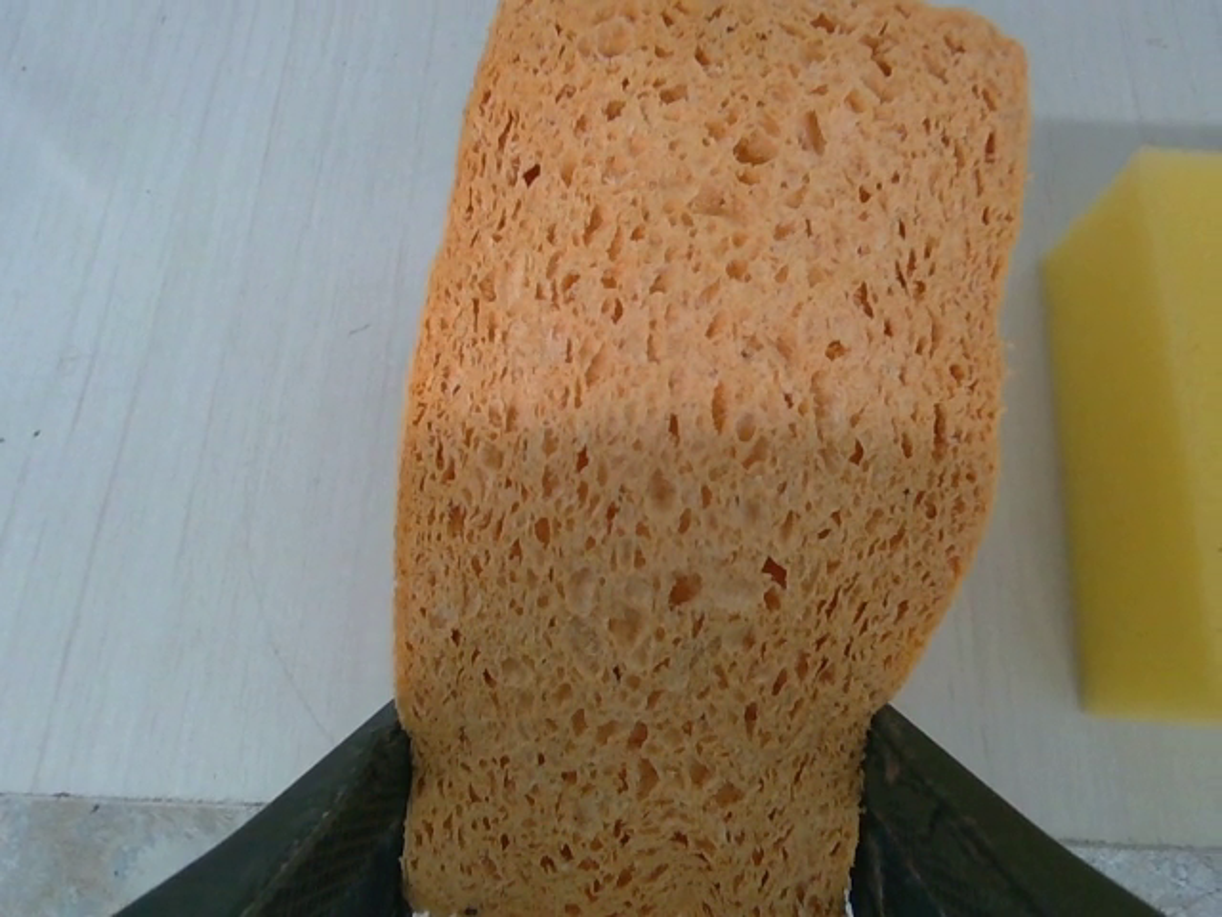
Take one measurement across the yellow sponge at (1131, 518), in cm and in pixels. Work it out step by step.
Real size: about 8.6 cm
Edges: (1131, 161), (1131, 717)
Apparent size = 717 - 161 = 556 px
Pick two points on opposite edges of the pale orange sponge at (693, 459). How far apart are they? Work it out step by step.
Real size: about 6.2 cm
Edges: (403, 432), (993, 488)
Apparent size = sqrt((993 - 403)^2 + (488 - 432)^2) = 593 px
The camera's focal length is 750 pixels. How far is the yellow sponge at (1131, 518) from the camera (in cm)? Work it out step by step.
Depth = focal length * real size / apparent size = 750 * 8.6 / 556 = 11.6 cm
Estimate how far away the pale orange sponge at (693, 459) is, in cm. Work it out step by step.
Depth = focal length * real size / apparent size = 750 * 6.2 / 593 = 7.8 cm
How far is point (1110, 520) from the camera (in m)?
0.116
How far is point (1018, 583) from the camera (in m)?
0.125
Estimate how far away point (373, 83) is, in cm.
15.9
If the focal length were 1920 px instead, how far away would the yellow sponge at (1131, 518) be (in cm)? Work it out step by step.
Depth = focal length * real size / apparent size = 1920 * 8.6 / 556 = 29.7 cm
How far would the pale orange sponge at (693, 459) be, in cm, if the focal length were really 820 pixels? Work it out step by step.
Depth = focal length * real size / apparent size = 820 * 6.2 / 593 = 8.6 cm
